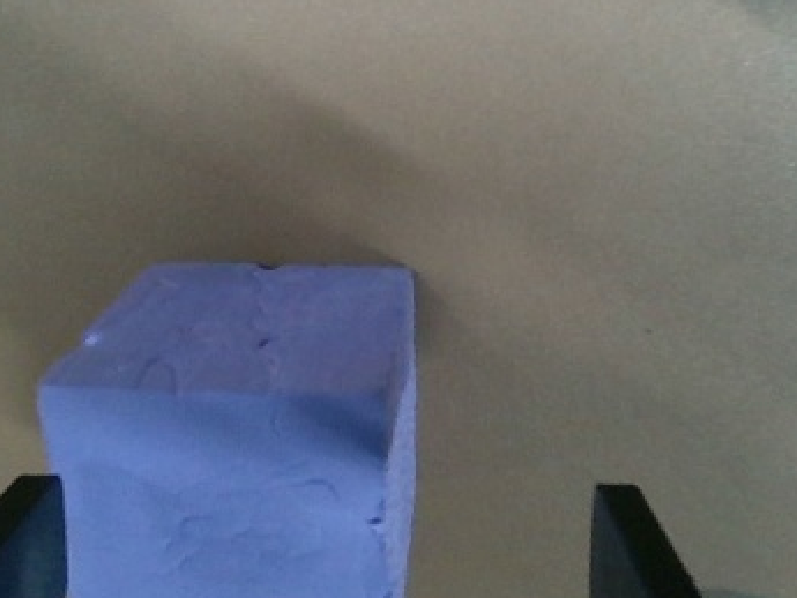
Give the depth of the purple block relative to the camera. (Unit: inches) Approximately 5.9 inches
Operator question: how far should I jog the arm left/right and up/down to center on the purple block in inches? 0.6 inches to the left and 1.0 inches up
